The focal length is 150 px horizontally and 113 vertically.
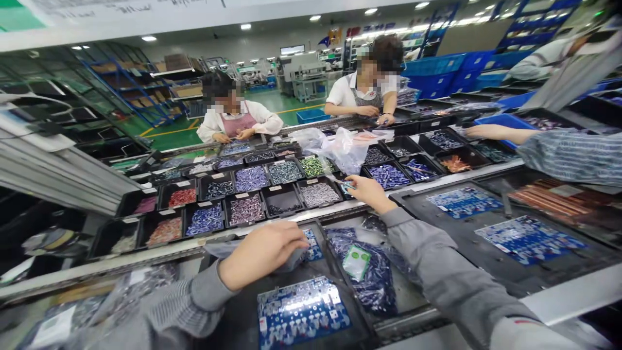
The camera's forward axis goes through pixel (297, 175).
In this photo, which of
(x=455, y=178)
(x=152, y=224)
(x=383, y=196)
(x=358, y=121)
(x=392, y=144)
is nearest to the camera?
(x=383, y=196)

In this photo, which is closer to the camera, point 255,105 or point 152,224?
point 152,224

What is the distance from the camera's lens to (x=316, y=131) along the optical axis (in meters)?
0.660

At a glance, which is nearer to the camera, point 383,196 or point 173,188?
point 383,196

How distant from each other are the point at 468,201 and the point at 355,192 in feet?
1.226

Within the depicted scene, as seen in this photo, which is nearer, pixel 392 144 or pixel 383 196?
pixel 383 196

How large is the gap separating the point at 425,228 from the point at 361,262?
224mm

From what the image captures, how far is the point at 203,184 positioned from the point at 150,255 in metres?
0.292

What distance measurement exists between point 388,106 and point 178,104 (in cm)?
644.7

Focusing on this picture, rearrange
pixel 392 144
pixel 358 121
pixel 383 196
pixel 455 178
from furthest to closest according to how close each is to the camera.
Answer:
pixel 358 121 → pixel 392 144 → pixel 455 178 → pixel 383 196

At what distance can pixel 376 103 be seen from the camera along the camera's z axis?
108.9cm

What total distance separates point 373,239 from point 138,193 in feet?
2.797

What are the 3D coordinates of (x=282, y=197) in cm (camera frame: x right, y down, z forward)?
(-5.5, 10.6, 56.3)

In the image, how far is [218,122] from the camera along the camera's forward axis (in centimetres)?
107.2

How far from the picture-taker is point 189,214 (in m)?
0.495

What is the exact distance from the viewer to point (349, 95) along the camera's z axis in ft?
3.472

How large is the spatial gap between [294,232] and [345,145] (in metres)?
0.363

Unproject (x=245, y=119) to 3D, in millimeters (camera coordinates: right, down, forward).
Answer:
(-355, -504, 1056)

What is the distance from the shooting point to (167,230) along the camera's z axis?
0.479 m

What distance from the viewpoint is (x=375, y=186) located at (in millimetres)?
396

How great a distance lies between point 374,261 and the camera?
1.346 ft

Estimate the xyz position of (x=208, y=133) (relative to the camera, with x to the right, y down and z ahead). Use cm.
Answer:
(-60.3, -37.5, 104.4)

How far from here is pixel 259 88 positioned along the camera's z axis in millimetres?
7652
